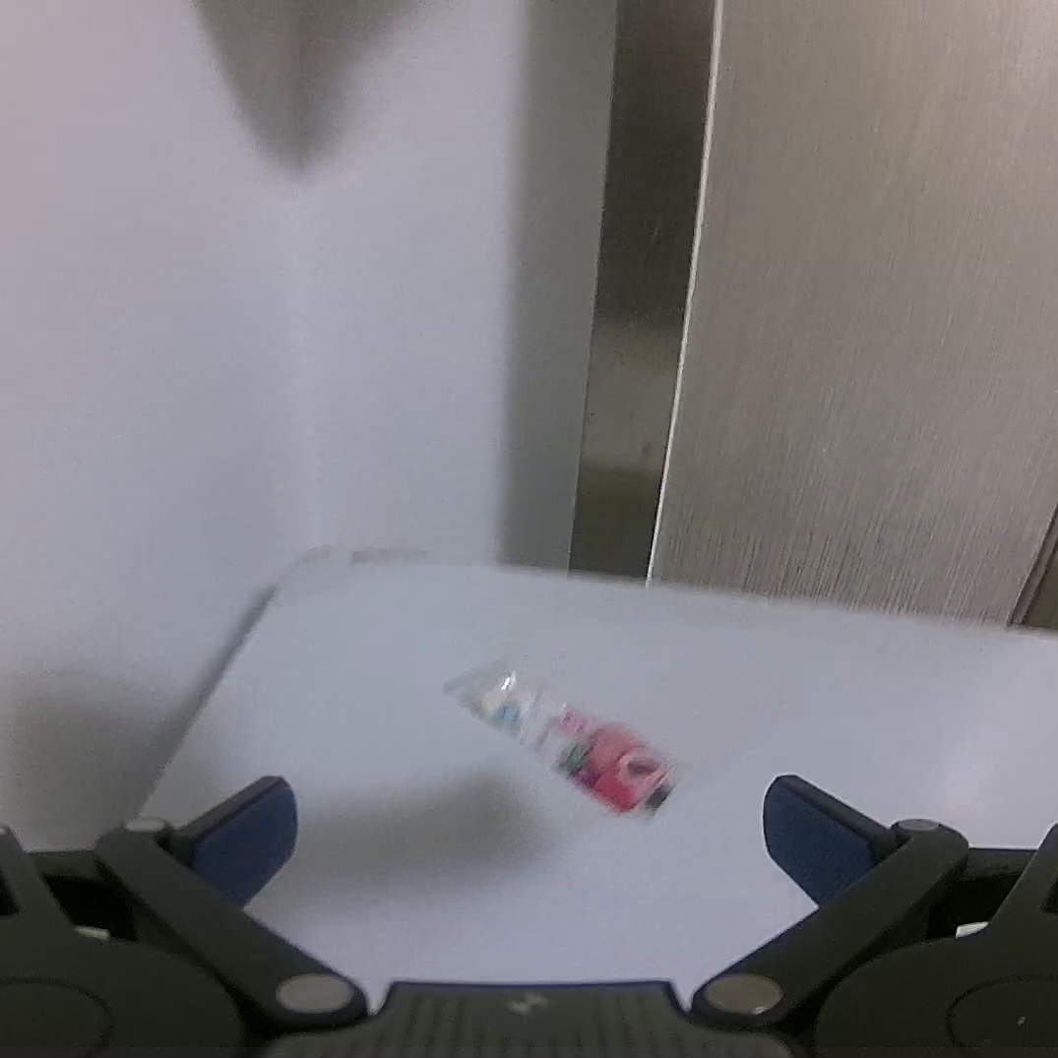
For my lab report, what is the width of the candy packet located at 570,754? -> The real width of the candy packet located at 570,754 is roughly 0.027 m.
